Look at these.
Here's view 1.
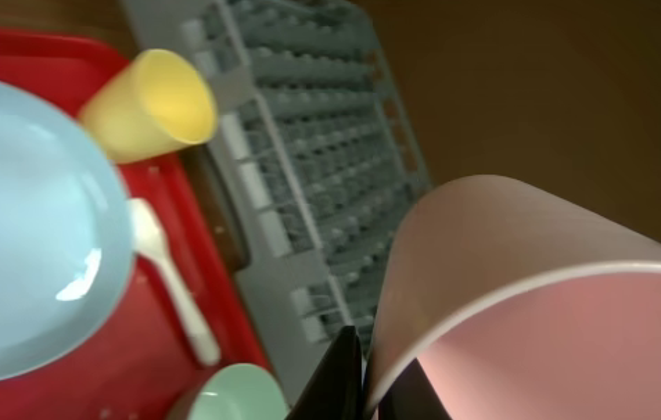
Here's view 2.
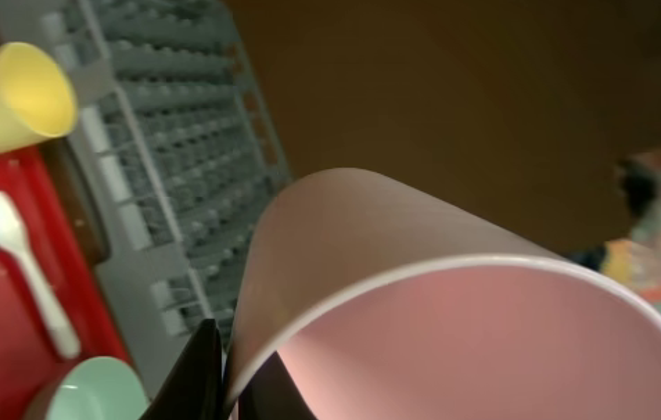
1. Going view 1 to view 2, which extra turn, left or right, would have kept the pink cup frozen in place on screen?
left
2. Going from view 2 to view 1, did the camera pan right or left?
left
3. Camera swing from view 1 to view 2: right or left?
right
